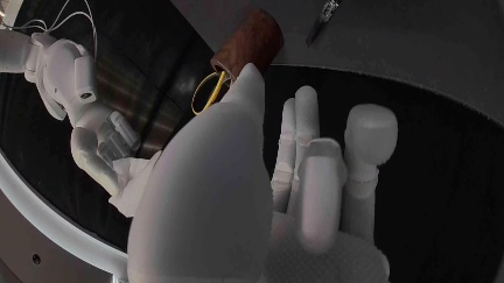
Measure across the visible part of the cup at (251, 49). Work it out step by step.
Physical size: about 8.1 cm
Opposite edges: (232, 34), (269, 65)
Size in pixels = sqrt((269 - 232)^2 + (65 - 34)^2) = 48 px
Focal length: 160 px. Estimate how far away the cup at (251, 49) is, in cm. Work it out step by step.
Depth = focal length * physical size / size in pixels = 160 * 8.1 / 48 = 27.0 cm
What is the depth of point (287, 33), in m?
0.274
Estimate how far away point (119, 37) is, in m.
0.727
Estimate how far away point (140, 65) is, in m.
0.868
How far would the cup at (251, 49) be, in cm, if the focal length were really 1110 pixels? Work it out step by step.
Depth = focal length * physical size / size in pixels = 1110 * 8.1 / 48 = 187.3 cm
